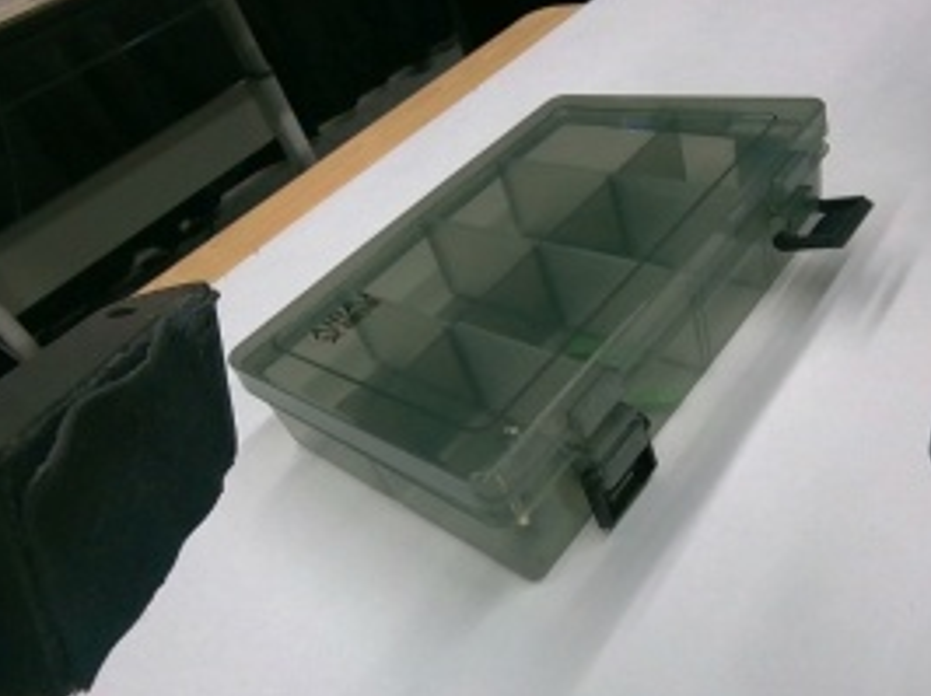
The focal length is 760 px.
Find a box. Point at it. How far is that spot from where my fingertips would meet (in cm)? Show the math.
Where the fingertips would meet: pixel (595, 363), depth ≈ 11.2 cm
Box: pixel (481, 368), depth ≈ 25.4 cm
Ahead = object depth - fingertip depth = 25.4 - 11.2 = 14.2 cm
Right of the fingertips ≈ -2.5 cm
Down from the fingertips ≈ 0.4 cm
Distance = sqrt(ahead^2 + right^2 + down^2) = sqrt(14.2^2 + (-2.5)^2 + 0.4^2) = 14.4 cm
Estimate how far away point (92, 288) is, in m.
1.93
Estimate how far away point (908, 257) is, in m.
0.28
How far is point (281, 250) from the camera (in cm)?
42.5
